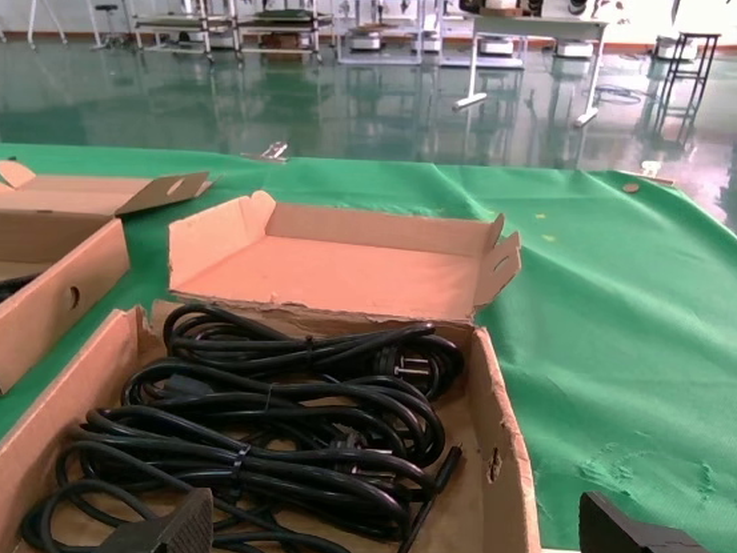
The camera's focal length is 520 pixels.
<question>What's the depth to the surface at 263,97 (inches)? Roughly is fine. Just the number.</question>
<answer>153</answer>
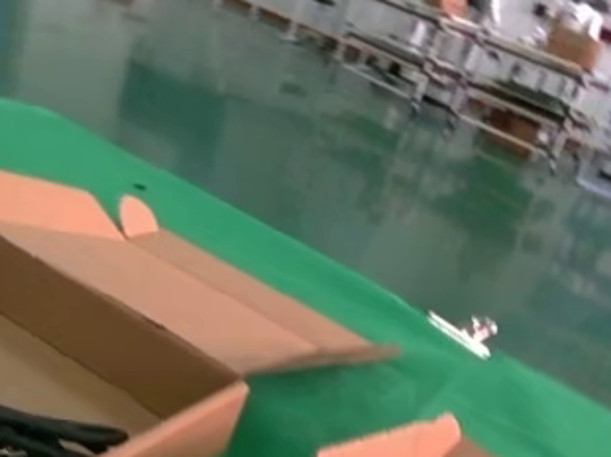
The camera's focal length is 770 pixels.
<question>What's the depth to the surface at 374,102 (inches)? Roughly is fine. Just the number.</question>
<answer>207</answer>
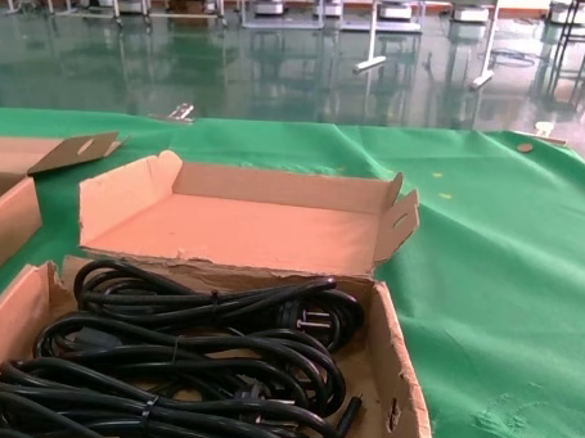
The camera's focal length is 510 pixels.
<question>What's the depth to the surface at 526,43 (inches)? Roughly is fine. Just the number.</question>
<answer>161</answer>
